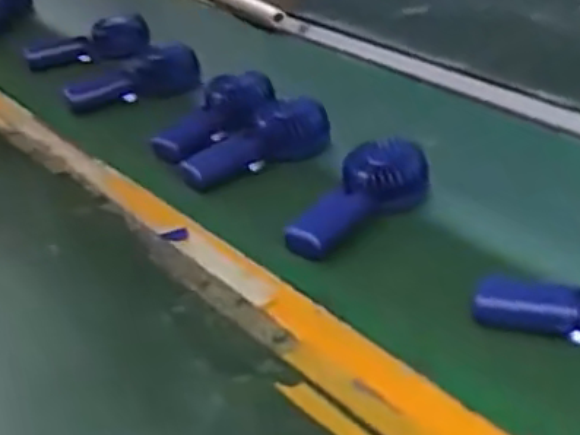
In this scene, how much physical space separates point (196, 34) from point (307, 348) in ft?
2.67

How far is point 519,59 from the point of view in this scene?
1.33 m

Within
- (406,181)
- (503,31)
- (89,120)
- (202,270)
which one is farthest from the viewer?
(503,31)

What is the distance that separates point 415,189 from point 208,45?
2.053 feet

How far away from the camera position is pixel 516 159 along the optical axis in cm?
88.2

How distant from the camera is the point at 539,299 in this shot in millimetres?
662

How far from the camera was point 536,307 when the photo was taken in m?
0.66

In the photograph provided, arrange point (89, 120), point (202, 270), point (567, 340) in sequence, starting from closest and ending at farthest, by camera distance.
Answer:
point (567, 340) < point (202, 270) < point (89, 120)

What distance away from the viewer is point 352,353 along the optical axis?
2.101 ft

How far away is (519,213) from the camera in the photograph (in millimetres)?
823

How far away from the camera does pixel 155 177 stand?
90.3cm

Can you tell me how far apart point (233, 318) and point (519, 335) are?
23.2cm

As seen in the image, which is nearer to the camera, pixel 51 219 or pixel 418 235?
pixel 418 235

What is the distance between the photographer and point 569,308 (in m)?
0.65

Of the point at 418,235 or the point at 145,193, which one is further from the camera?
the point at 145,193

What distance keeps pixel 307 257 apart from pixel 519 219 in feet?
0.71

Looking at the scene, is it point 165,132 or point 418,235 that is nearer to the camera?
point 418,235

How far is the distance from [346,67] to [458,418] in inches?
27.03

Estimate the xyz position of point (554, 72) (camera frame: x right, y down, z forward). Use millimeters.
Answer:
(439, -241, 1384)

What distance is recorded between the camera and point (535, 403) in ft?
2.21

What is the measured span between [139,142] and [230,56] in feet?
1.30

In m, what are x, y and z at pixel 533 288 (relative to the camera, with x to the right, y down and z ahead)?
(0.195, 0.057, 0.669)

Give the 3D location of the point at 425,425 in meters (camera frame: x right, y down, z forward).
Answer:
(0.094, 0.145, 0.585)
